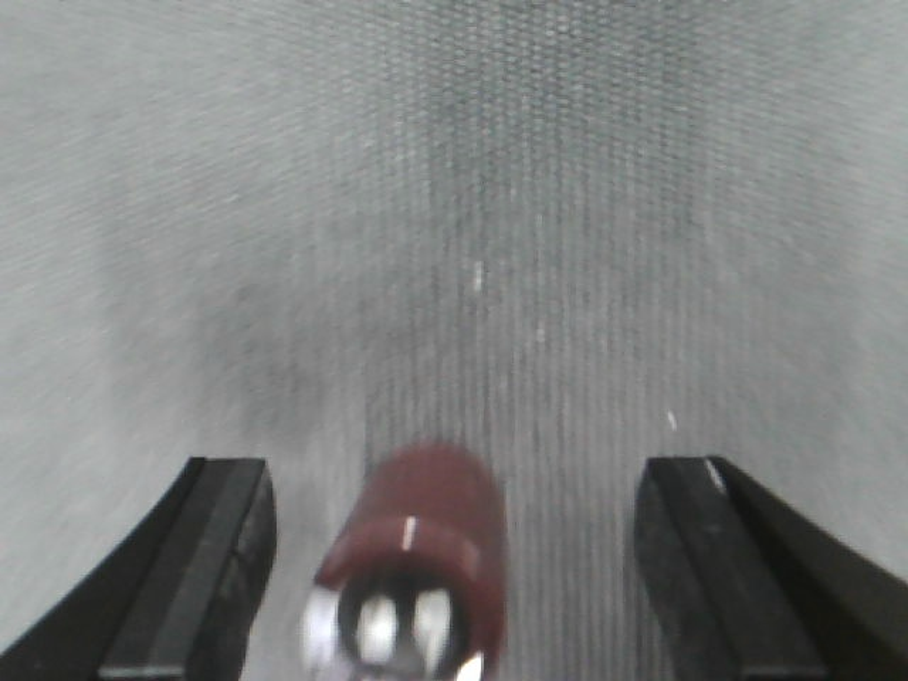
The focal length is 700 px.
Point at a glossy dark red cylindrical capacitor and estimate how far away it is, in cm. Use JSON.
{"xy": [427, 517], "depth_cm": 11.5}
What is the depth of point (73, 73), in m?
0.138
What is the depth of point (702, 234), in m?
0.136
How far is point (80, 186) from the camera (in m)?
0.141
